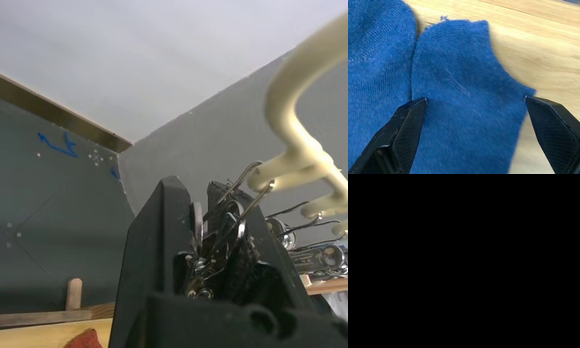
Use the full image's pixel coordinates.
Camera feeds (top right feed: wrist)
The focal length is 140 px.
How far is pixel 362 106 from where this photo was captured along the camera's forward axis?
97 millimetres

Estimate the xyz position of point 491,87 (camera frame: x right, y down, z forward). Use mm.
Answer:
(19, 0, 103)

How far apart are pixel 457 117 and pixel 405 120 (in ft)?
0.140

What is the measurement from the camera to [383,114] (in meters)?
0.099

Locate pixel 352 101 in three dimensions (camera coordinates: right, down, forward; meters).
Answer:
(-0.077, 0.010, 0.095)

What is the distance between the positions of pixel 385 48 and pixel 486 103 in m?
0.079

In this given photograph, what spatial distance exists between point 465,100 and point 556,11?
100 mm

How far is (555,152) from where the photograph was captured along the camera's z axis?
0.070 metres

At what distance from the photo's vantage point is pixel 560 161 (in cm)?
6.7

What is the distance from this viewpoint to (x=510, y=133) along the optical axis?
106 millimetres

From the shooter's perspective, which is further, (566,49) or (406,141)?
(566,49)

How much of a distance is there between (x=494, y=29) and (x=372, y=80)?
0.304 feet

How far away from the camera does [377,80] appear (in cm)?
9.3

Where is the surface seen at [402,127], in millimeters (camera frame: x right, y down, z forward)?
(-29, 19, 65)

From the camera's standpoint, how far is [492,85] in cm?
10.2

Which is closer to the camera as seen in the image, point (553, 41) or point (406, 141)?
point (406, 141)

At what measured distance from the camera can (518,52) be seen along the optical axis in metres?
0.108

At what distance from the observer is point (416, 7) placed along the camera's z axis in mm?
97

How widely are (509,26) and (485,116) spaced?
0.230 ft

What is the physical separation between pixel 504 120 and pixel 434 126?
2.02 inches

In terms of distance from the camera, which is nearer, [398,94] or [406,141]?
[406,141]
